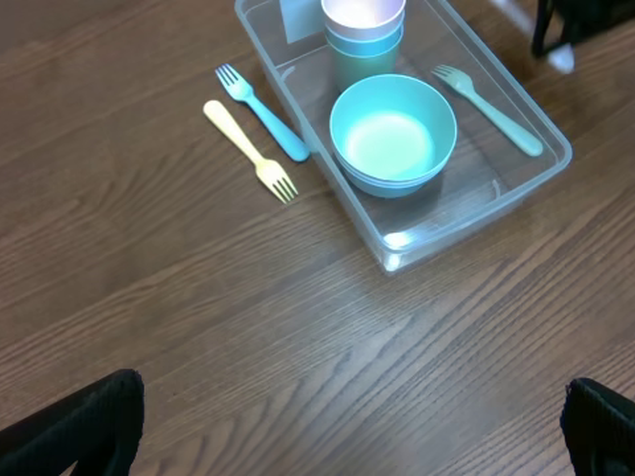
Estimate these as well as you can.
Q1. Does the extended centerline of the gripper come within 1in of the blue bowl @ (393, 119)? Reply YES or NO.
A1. NO

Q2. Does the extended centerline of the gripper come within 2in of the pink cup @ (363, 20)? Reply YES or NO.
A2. NO

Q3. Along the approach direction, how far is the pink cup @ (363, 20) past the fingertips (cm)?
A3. 35.7cm

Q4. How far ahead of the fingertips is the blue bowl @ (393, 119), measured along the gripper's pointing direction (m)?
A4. 0.396m

